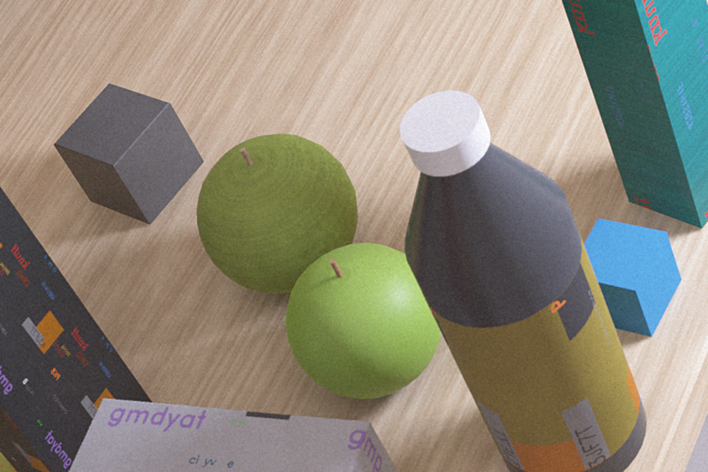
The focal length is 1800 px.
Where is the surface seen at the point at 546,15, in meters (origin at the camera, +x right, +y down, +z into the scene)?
(0.103, -0.118, 0.961)

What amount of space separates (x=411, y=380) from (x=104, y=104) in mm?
257

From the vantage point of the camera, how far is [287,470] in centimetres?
71.5

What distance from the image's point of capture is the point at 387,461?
734 millimetres

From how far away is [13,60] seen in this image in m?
1.095

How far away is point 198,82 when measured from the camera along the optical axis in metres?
1.022

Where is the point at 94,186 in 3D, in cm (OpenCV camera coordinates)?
(-13.9, -2.6, 96.4)

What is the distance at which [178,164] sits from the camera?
0.960 meters

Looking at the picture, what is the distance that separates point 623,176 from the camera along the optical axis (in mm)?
840

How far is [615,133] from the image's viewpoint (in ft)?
2.677

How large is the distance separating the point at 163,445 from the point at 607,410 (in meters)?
0.183

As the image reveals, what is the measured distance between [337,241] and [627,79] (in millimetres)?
165

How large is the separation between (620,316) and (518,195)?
162mm

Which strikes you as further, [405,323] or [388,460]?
[405,323]

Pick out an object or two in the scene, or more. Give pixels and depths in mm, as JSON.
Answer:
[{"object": "cube", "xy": [633, 273], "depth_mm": 782}]

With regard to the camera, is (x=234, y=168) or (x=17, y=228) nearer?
(x=17, y=228)

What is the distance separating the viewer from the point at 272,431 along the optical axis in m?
0.730

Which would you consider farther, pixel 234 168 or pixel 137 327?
pixel 137 327
